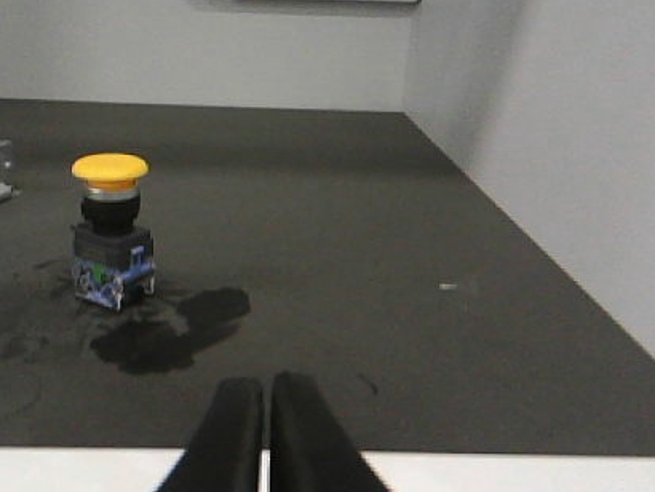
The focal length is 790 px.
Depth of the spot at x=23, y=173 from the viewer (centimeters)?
64.7
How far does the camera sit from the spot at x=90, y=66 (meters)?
0.942
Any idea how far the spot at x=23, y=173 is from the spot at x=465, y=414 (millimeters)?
455
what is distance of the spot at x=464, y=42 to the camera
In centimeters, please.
74.1
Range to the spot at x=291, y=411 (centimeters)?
10.3
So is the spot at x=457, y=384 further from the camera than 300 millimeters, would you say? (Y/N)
Y.
